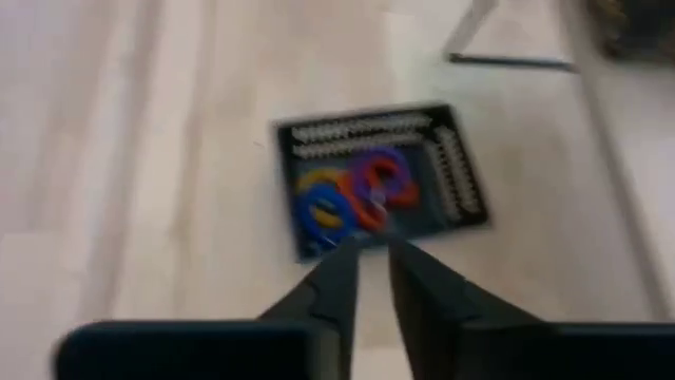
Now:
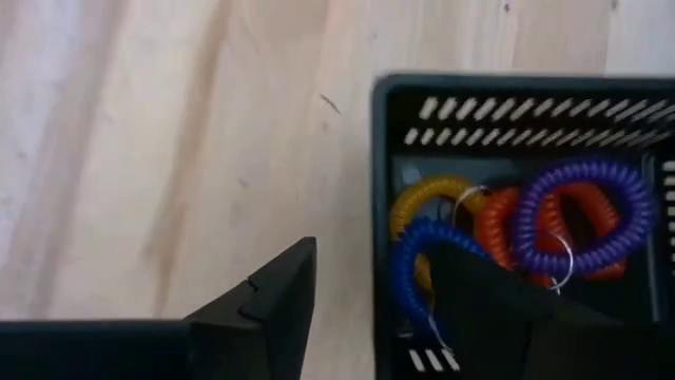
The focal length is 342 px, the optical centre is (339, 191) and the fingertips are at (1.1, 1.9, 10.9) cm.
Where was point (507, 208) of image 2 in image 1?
[352, 178]
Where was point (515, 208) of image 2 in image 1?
[355, 176]
